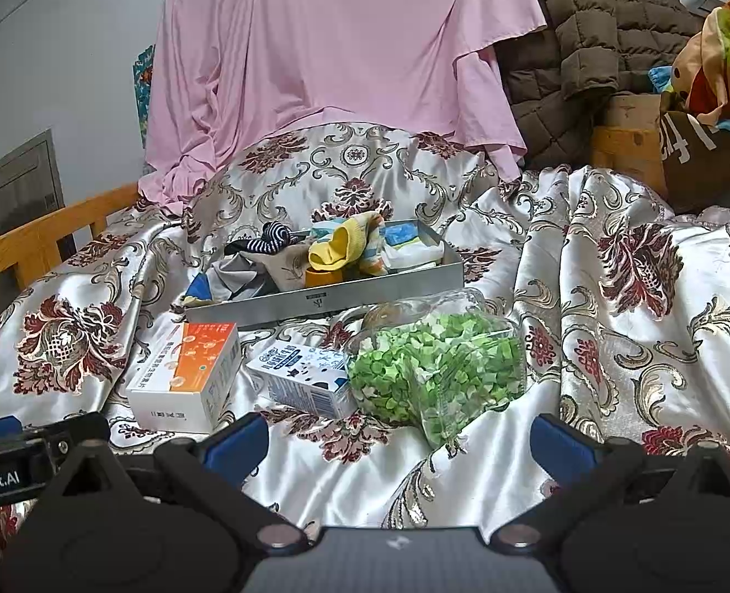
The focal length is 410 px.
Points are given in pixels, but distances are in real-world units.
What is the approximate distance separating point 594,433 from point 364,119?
2.944 ft

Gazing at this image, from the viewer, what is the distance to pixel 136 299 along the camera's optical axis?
0.46m

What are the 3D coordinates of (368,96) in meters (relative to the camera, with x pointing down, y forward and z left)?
(-0.584, 1.096, -0.002)

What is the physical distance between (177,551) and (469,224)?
696mm

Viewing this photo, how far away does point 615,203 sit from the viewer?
1.648 ft

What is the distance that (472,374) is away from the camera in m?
0.28

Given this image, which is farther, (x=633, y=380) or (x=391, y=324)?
(x=391, y=324)

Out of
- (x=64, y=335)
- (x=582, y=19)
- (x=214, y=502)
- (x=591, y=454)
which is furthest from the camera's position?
(x=582, y=19)

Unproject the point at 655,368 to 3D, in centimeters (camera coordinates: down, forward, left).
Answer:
(5.8, 27.9, -24.3)

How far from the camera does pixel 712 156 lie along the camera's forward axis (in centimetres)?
36.1

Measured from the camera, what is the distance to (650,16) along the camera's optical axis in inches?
23.80

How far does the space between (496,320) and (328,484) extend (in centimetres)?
17.8

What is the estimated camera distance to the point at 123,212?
0.89 metres

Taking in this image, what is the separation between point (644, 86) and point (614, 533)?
89.3 centimetres

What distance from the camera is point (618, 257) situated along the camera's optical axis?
0.40 meters

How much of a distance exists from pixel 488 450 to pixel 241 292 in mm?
380

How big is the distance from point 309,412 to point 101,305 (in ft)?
1.04

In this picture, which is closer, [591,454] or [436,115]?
[591,454]

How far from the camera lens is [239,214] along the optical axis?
748 mm

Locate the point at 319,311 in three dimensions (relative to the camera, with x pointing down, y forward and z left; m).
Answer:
(0.018, 0.494, 0.055)

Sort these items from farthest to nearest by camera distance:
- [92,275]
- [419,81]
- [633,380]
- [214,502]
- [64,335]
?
[419,81] > [92,275] > [64,335] > [633,380] > [214,502]

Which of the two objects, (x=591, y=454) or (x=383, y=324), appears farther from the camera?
(x=383, y=324)

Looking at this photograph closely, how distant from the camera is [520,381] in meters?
0.29
